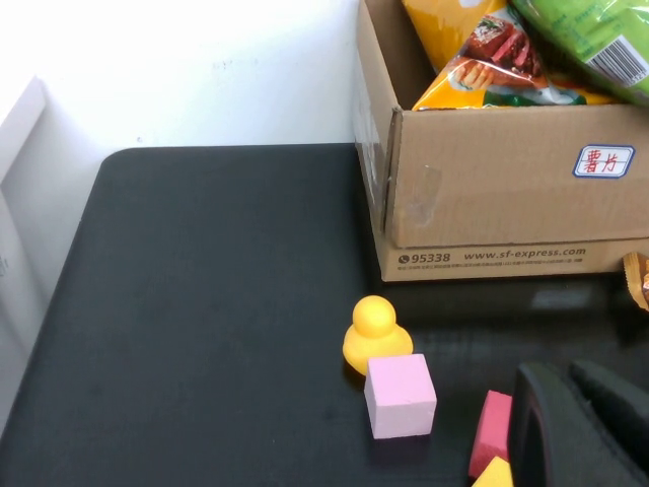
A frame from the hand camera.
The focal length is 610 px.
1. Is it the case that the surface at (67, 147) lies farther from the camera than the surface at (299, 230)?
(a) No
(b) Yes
(b)
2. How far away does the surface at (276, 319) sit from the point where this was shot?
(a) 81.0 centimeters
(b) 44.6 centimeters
(b)
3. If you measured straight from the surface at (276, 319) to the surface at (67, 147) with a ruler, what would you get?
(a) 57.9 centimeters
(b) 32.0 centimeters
(b)
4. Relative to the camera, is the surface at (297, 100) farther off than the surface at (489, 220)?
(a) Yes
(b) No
(a)
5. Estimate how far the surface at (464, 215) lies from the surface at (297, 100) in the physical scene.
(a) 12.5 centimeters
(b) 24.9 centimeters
(b)
